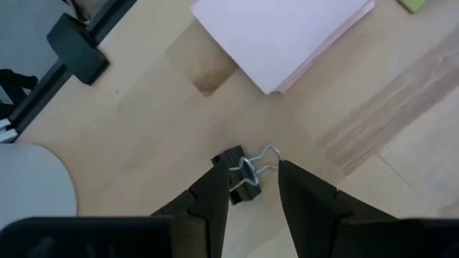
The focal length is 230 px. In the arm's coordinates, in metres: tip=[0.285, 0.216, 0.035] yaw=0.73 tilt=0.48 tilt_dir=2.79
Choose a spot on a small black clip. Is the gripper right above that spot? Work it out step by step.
Small black clip: pixel (237, 180)
Where the gripper would land: (262, 162)
Gap right in the image ≈ -0.016 m
Gap up in the image ≈ -0.011 m
Image right, in the arm's axes = (cos(yaw), sin(yaw)) = (cos(0.73), sin(0.73)) = (0.745, 0.667)
Image up, in the arm's axes = (-sin(yaw), cos(yaw)) = (-0.667, 0.745)
Move = gap right × image right + gap up × image up = -0.016 × (0.745, 0.667) + (-0.011) × (-0.667, 0.745) = (-0.005, -0.019) m
New position = tip + move = (0.285, 0.216) + (-0.005, -0.019) = (0.280, 0.197) m
Distance to move = √((-0.005)² + (-0.019)²) = 0.01965 m
Lined up (within 0.02 m)? 0.01965 < 0.02, so yes
